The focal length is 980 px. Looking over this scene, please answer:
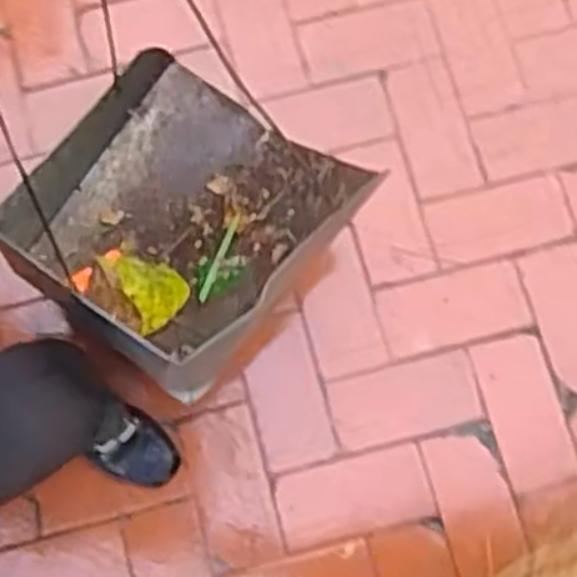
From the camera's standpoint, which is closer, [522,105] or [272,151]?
[272,151]

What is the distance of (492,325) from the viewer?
1.266m

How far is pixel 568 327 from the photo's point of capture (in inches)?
50.13

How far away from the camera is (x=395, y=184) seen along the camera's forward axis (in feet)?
4.240

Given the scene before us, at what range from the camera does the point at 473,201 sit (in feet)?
4.267

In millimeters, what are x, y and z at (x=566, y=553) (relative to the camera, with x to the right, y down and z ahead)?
(246, 235, 905)

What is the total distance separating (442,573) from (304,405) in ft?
0.838

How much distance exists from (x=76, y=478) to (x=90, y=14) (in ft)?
2.023

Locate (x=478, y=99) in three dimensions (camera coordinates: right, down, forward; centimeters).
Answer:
(25.6, -25.5, 132.5)

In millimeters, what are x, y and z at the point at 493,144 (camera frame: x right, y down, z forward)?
(273, -193, 1314)

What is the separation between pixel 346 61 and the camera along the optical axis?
4.360 feet

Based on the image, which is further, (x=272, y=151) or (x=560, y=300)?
(x=560, y=300)

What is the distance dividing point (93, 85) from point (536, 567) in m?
0.823

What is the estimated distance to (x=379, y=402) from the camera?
1.250 meters

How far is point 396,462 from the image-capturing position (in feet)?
4.046

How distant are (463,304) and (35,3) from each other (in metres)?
0.707

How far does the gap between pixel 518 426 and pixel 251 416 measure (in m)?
0.332

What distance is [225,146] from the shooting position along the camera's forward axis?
3.757 feet

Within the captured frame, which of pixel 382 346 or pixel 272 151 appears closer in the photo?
pixel 272 151

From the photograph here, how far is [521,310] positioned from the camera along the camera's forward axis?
1.272m

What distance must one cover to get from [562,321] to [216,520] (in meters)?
0.502
